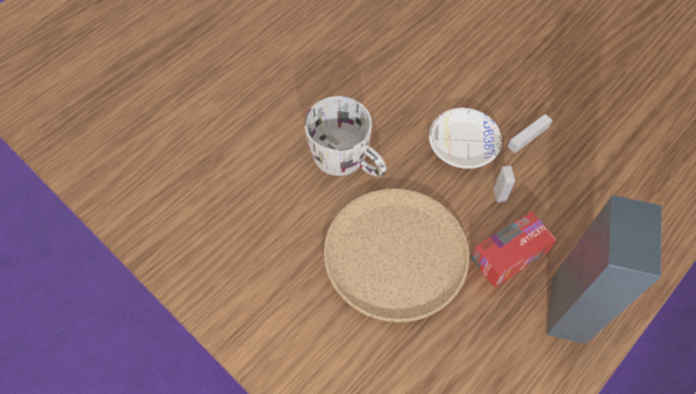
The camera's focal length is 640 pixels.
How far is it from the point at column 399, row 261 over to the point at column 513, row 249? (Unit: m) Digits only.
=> 0.129
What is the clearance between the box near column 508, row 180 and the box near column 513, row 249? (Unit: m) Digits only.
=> 0.035
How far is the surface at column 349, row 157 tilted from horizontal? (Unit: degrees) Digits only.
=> 87
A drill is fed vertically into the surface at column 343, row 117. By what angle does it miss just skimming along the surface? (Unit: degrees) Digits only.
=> 7
